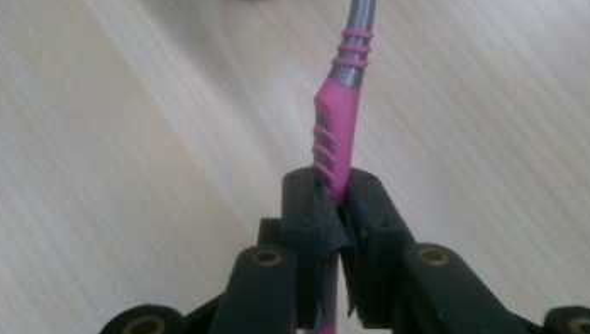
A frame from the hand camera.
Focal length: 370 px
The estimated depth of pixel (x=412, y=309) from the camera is 2.6 inches.
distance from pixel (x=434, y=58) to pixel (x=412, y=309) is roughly 7.0 inches
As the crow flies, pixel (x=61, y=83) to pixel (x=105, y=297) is 4.4 inches.
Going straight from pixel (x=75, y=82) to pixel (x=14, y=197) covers 2.6 inches.
